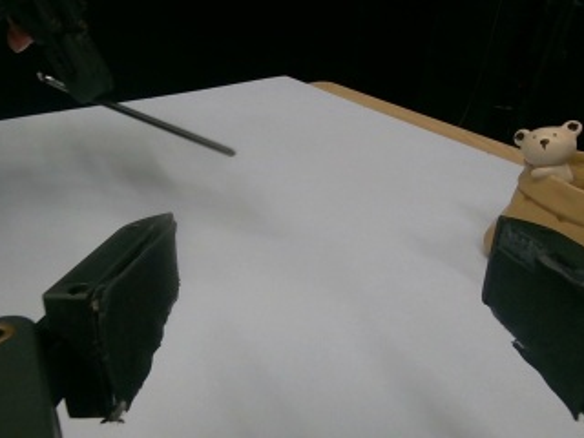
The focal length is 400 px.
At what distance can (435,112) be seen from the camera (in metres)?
1.608

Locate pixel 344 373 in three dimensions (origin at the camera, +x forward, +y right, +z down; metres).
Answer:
(0.212, 0.028, 0.082)

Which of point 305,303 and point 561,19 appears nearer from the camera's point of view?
point 305,303

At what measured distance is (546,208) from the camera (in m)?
0.243

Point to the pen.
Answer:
(170, 130)

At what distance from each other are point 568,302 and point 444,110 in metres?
1.669

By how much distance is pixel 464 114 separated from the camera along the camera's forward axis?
1.520 metres

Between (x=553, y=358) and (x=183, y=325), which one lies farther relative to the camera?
(x=183, y=325)

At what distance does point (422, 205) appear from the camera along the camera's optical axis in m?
0.356

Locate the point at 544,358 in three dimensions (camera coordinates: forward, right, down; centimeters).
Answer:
(7.6, 4.9, 2.7)

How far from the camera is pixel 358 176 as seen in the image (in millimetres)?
400

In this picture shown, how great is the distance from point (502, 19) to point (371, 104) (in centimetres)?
101.7

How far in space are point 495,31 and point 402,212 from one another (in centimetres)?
131.9

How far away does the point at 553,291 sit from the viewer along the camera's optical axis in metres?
0.073

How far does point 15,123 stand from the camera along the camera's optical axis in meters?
0.497

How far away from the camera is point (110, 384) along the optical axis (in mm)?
66

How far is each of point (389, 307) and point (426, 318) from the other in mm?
23

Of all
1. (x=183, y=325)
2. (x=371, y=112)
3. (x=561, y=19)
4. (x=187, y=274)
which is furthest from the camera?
(x=561, y=19)
